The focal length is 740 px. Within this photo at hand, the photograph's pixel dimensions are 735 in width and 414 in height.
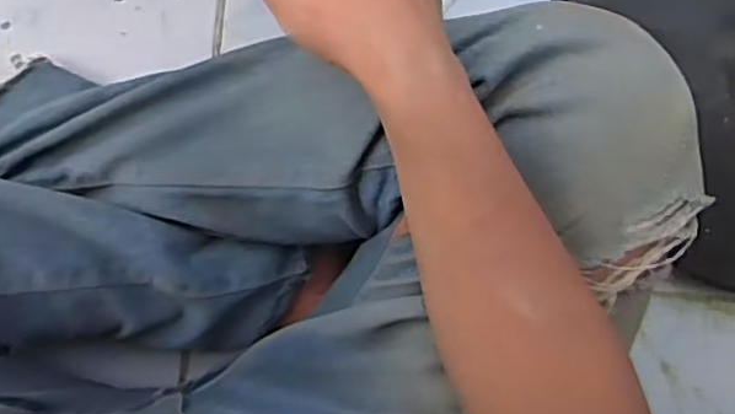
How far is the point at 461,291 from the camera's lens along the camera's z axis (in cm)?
33.1

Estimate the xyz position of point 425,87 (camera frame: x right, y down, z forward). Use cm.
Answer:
(2.4, -4.9, 30.0)

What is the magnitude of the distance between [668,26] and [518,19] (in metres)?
0.22

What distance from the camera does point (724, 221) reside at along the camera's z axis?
1.824 feet

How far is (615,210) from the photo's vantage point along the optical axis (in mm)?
353

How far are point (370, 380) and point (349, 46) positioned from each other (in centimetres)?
19.5

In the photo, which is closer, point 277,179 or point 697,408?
point 277,179

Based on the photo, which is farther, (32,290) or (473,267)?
(32,290)

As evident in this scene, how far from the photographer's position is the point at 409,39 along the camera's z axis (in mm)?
301

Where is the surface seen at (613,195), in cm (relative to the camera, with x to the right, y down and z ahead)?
(12.1, -0.5, 35.1)

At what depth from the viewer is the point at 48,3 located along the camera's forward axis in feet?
1.69

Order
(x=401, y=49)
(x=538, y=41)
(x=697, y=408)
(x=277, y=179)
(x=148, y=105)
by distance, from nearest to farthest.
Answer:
(x=401, y=49) → (x=538, y=41) → (x=277, y=179) → (x=148, y=105) → (x=697, y=408)

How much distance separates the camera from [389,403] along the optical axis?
409mm

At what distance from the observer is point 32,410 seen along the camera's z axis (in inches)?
16.67

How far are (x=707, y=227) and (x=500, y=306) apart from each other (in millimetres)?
324

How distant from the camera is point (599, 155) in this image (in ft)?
1.14

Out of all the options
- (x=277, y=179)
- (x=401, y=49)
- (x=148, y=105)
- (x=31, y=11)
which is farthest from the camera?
(x=31, y=11)

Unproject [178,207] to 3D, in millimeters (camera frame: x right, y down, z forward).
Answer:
(-109, -1, 449)

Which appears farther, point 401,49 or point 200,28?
point 200,28

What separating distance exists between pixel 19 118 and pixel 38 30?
8.4 cm

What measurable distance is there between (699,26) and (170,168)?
38.4 centimetres

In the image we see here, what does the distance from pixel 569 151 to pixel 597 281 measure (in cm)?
6.9

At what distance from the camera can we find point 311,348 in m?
0.42
